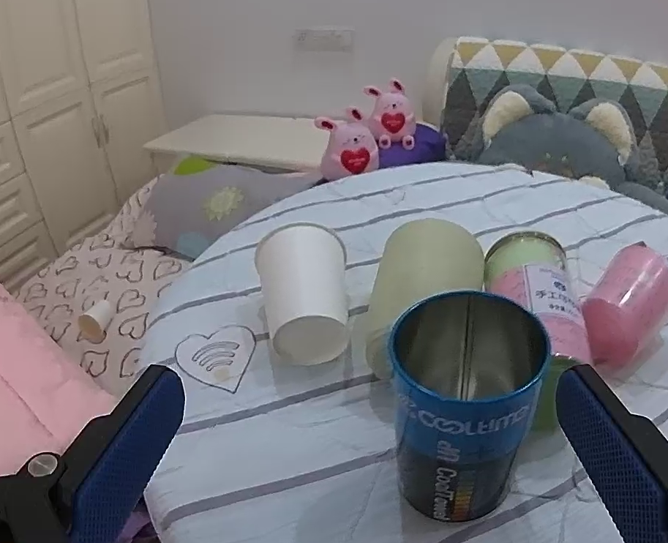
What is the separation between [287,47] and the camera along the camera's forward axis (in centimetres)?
151.3

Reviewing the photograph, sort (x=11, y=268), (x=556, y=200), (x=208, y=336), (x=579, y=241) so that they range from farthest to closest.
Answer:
(x=11, y=268), (x=556, y=200), (x=579, y=241), (x=208, y=336)

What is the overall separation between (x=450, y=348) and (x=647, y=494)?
0.149m

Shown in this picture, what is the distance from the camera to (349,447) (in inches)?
10.05

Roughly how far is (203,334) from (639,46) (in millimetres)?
1274

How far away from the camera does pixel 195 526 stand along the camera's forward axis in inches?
8.55

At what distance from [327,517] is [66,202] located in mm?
1922

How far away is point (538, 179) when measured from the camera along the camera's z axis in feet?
1.720

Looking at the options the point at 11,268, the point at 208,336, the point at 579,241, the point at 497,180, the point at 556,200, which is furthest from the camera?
the point at 11,268

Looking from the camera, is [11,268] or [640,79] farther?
[11,268]

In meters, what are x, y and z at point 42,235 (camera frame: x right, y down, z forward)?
(-1.243, -0.128, 1.621)

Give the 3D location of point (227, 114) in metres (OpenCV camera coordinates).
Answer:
(-0.474, -0.674, 1.843)

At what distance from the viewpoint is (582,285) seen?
347 millimetres

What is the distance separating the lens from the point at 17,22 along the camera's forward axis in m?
1.230

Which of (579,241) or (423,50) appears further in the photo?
(423,50)

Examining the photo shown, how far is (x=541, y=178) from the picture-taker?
52.4 centimetres

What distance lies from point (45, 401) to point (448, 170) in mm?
681

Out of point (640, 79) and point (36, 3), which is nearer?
point (640, 79)

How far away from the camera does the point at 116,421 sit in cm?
8.6

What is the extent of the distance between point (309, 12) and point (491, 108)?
0.801 meters

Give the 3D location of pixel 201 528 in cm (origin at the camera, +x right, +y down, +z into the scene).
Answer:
(-7.6, 14.5, 21.6)

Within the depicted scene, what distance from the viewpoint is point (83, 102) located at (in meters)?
1.628

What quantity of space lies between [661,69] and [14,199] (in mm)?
2245
